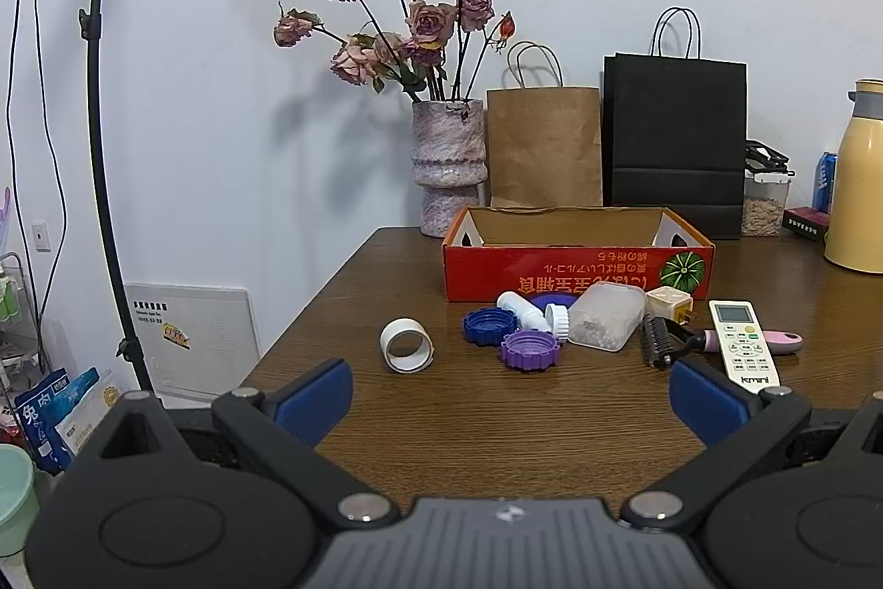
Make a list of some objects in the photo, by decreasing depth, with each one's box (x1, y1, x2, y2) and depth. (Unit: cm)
brown paper bag: [486, 41, 602, 208], 88.0 cm
clear plastic container: [742, 171, 792, 237], 86.1 cm
black paper bag: [602, 54, 747, 239], 82.9 cm
marble flower vase: [412, 99, 488, 237], 82.2 cm
red cardboard box: [443, 207, 714, 303], 57.8 cm
blue plastic lid: [462, 308, 519, 346], 49.8 cm
clear plastic container: [568, 281, 646, 352], 47.8 cm
black hair brush: [641, 316, 706, 369], 44.8 cm
white tape roll: [380, 318, 433, 374], 44.5 cm
purple plastic lid: [500, 330, 560, 372], 44.1 cm
white remote control: [709, 300, 780, 393], 39.2 cm

